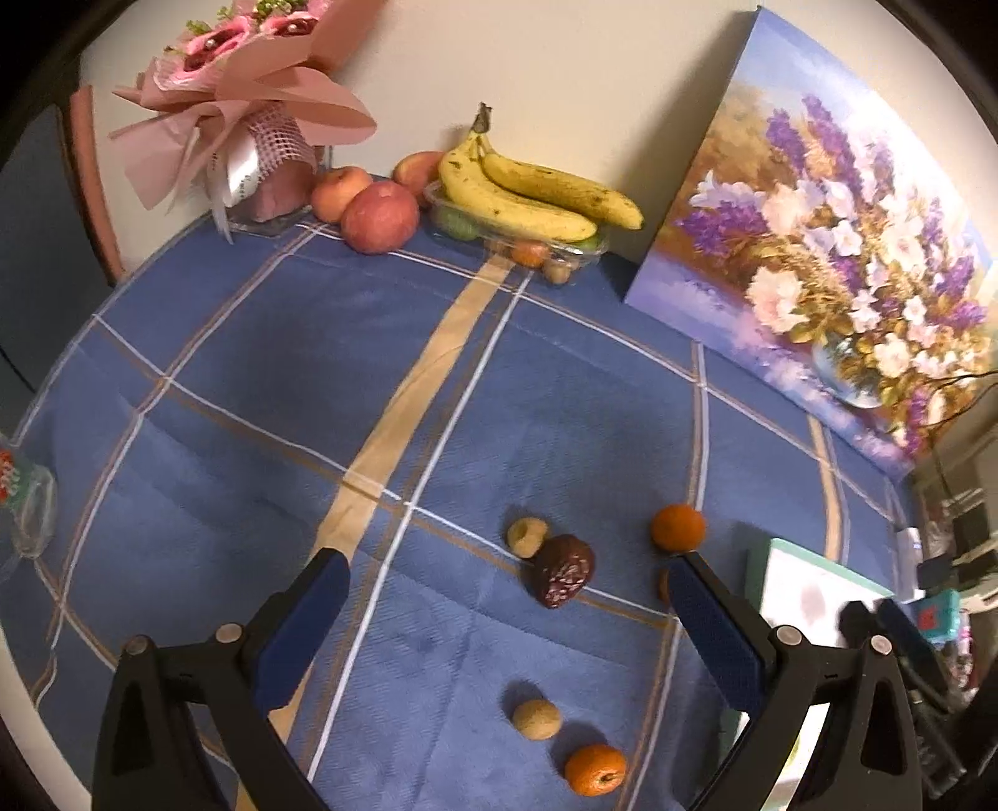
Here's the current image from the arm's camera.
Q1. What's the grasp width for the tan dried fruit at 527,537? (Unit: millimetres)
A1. Around 22 millimetres, I'd say.

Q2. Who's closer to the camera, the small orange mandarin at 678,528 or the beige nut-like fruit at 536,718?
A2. Closer: the beige nut-like fruit

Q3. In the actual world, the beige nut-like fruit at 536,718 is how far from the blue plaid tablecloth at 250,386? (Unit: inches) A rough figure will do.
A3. About 11 inches.

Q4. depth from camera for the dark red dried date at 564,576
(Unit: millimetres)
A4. Around 204 millimetres.

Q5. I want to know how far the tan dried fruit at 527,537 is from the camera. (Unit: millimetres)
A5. 219 millimetres from the camera.

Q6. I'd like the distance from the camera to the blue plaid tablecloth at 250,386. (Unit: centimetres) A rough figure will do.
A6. About 24 centimetres.

